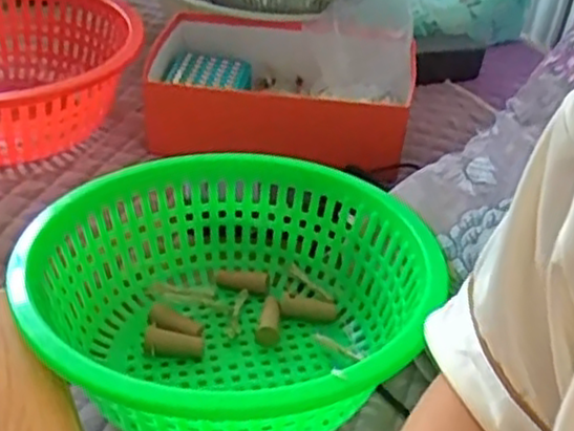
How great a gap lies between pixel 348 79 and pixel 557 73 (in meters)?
0.26

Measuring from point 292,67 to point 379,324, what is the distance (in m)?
0.44

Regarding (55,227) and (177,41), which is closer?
(55,227)

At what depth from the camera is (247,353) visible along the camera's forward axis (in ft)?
2.19

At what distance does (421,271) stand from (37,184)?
0.42 m

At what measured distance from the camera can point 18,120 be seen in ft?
2.68

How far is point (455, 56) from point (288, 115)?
15.35 inches

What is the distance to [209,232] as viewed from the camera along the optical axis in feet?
2.49

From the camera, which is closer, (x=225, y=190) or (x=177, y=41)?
(x=225, y=190)

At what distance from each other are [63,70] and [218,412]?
0.69 m

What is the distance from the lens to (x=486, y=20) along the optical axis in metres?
1.16

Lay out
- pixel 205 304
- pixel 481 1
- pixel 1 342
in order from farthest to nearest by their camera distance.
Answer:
pixel 481 1 > pixel 205 304 > pixel 1 342

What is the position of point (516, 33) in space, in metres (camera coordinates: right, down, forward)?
(0.376, -0.299, 1.250)

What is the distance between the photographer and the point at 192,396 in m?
0.47

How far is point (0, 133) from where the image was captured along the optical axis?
32.41 inches

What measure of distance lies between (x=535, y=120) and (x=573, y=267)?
1.498ft

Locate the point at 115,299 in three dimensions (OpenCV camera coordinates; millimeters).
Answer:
(-157, 77, 705)

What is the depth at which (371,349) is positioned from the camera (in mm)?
661

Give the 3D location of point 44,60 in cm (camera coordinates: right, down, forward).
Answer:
(-32.1, -20.6, 100.9)

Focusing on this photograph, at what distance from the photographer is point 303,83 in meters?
1.01

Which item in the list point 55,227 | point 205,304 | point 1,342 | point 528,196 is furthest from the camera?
point 205,304

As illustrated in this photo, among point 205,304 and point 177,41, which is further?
point 177,41

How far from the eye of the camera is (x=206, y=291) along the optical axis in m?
0.72
